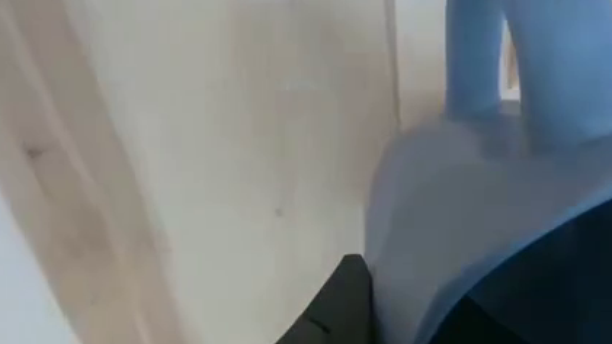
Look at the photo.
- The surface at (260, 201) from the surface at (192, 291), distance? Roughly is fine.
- I'd say 4 cm.
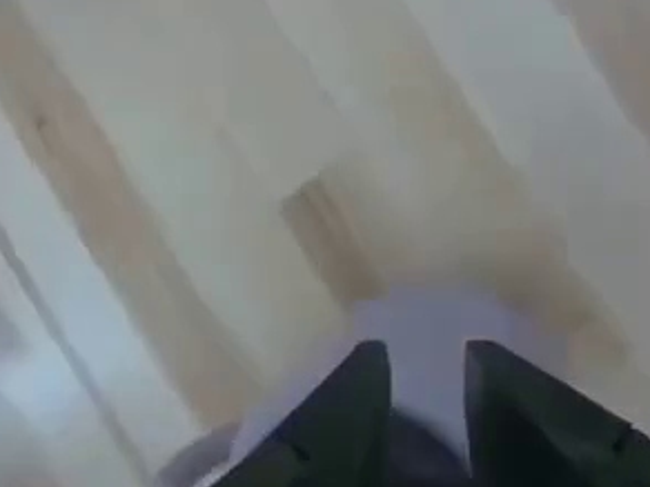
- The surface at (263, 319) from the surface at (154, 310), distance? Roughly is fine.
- I'd say 5 cm.
